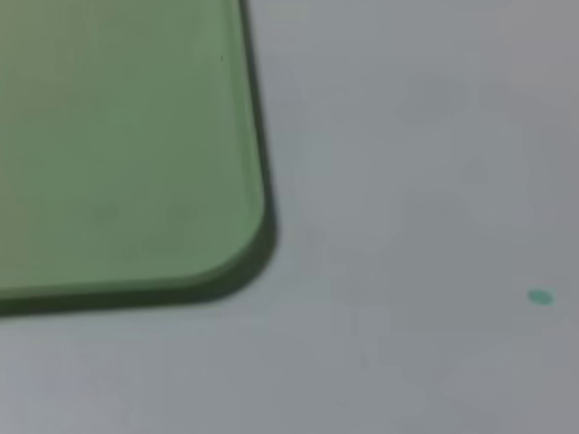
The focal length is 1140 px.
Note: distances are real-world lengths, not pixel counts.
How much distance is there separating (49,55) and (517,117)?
19.4 cm

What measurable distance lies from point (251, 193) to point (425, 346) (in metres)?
0.088

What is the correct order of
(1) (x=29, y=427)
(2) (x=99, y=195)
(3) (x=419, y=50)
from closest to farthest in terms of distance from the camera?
1. (1) (x=29, y=427)
2. (2) (x=99, y=195)
3. (3) (x=419, y=50)

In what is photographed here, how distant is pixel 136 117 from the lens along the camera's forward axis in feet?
1.497

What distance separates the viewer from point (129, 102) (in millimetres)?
461

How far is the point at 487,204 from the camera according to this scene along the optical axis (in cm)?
44.6

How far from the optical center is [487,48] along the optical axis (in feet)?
1.623

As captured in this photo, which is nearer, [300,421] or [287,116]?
[300,421]

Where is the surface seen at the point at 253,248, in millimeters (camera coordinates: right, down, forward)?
(-13, 12, 425)

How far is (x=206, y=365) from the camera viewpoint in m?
0.399

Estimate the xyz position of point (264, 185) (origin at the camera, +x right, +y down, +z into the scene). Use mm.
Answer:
(-10, -12, 445)

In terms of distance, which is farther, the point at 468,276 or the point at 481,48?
the point at 481,48

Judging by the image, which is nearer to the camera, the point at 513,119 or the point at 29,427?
the point at 29,427

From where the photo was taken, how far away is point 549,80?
0.486 m

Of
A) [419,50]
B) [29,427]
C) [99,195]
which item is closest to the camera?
[29,427]

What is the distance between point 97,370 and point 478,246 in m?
0.150

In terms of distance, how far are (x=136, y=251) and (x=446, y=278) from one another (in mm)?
115

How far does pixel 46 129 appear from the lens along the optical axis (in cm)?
45.0

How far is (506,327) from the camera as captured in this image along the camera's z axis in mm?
416

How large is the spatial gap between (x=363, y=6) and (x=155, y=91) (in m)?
0.104

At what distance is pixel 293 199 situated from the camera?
0.443m

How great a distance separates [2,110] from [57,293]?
90 mm

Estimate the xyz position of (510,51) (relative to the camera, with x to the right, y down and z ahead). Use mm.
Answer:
(95, -71, 494)
